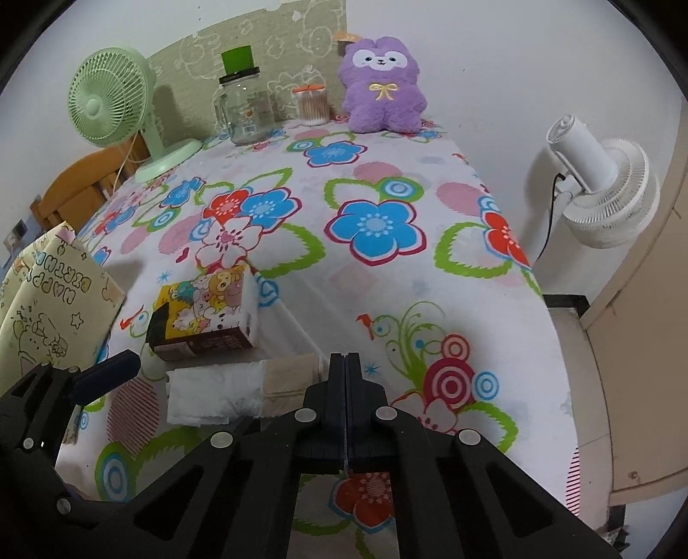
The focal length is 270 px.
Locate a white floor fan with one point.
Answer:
[602, 189]

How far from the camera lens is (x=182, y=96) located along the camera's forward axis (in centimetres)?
40.8

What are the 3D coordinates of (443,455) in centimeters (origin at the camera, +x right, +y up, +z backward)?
(2.9, -4.6, -6.1)

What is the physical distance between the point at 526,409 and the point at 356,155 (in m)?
0.32

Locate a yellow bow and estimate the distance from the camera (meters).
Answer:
(383, 86), 0.316 meters

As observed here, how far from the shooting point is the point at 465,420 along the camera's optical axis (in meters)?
0.11

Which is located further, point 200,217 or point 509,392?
point 200,217

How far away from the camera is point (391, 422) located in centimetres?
7.2

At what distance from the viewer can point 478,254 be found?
0.18 meters

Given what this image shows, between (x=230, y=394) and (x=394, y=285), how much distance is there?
11.9cm

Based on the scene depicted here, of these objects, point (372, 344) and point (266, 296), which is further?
point (266, 296)

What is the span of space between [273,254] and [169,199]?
0.807ft

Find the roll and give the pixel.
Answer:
(241, 387)

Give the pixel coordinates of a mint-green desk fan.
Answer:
[112, 99]

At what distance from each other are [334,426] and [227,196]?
11.31 inches

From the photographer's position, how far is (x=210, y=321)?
0.449 ft

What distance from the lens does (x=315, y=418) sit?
7.5cm

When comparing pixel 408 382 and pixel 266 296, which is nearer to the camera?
pixel 408 382

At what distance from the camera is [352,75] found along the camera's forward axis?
1.070ft

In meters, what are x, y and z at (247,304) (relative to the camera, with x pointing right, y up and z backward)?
(-0.055, -0.006, -0.150)

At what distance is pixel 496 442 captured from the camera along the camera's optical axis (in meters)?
0.10
